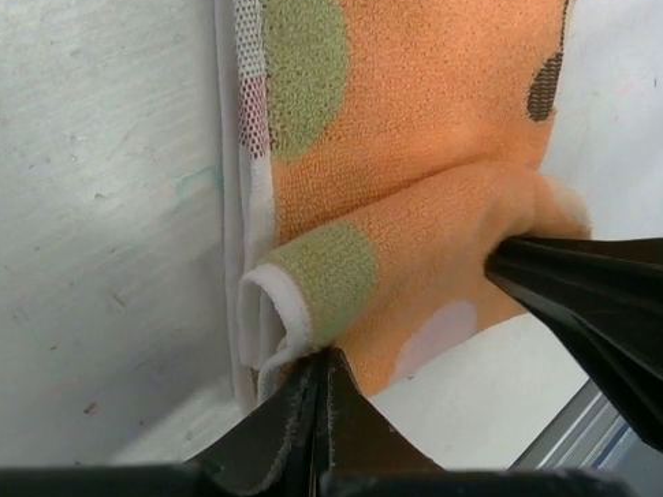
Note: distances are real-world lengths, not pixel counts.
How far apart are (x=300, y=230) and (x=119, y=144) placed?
0.050 metres

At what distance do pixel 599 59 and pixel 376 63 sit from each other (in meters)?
0.146

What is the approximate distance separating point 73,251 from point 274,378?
2.20 inches

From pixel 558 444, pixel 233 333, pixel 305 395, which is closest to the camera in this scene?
pixel 305 395

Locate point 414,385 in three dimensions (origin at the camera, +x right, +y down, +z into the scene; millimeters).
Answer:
(35, 57, 218)

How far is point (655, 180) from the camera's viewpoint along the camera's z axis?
12.16 inches

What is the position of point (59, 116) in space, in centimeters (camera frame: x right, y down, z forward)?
(-5.8, -2.8, 11.7)

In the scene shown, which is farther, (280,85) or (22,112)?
(280,85)

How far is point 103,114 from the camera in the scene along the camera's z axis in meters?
0.122

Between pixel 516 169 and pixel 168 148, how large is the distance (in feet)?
0.346

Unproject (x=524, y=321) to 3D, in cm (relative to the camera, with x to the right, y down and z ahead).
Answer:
(9.5, 3.6, 25.8)

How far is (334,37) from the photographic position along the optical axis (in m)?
0.140

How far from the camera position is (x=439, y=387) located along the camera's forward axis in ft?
0.751

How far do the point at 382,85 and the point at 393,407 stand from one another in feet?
0.414

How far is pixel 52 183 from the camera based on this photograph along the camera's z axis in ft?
0.391

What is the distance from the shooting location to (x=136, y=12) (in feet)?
0.397

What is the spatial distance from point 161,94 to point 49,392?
0.251 feet

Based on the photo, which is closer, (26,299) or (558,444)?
(26,299)

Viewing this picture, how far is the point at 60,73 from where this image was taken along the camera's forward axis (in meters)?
0.115

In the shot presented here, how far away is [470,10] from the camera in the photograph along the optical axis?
16.3 cm

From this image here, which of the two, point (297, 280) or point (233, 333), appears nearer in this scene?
point (297, 280)

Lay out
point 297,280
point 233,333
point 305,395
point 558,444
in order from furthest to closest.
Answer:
point 558,444, point 233,333, point 297,280, point 305,395

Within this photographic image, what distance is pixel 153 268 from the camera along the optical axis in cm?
13.8
